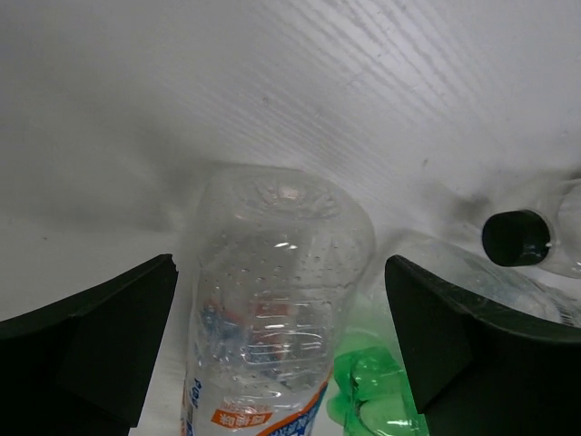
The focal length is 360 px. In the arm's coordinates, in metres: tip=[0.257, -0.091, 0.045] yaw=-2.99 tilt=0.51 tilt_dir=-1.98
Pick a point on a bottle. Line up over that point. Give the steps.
Bottle: at (287, 244)
Going straight down, the gripper lands at: (266, 237)
Error right in the image ~ 0.010 m
Error up in the image ~ -0.007 m
Image right, in the arm's axes = (cos(yaw), sin(yaw)) = (cos(-2.99), sin(-2.99)) = (-0.989, -0.151)
Image up, in the arm's axes = (-sin(yaw), cos(yaw)) = (0.151, -0.989)
Move = error right * image right + error up * image up = 0.010 * (-0.989, -0.151) + (-0.007) * (0.151, -0.989) = (-0.011, 0.005) m
New position = tip + move = (0.257, -0.091) + (-0.011, 0.005) = (0.246, -0.086) m
Length of the move = sqrt((-0.011)**2 + 0.005**2) = 0.012 m
Lined up before moving (within 0.02 m)? 0.012 < 0.02, so yes
